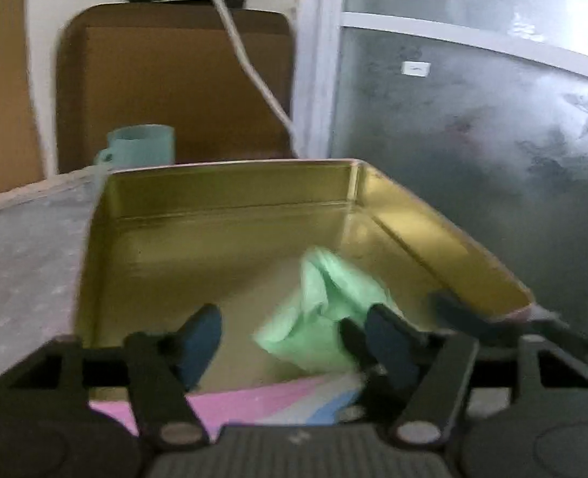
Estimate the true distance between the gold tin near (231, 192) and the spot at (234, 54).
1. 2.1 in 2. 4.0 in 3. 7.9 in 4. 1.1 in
3
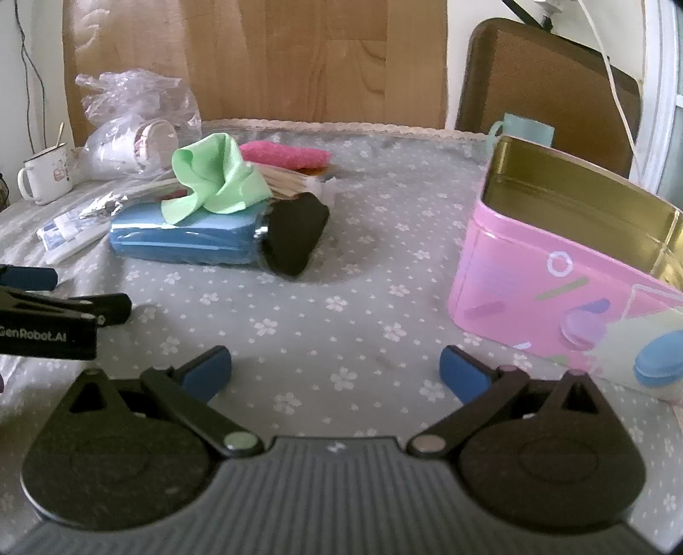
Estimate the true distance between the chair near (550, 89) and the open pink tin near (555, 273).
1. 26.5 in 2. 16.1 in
2
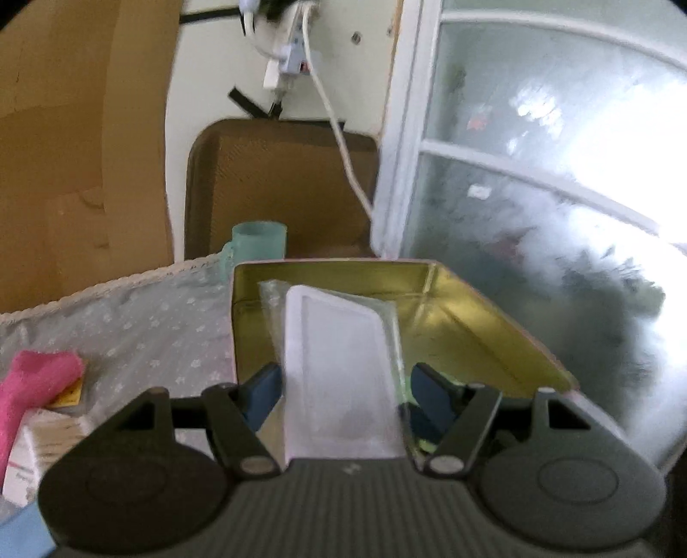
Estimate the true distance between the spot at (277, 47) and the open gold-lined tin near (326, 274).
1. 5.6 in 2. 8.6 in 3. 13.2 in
3
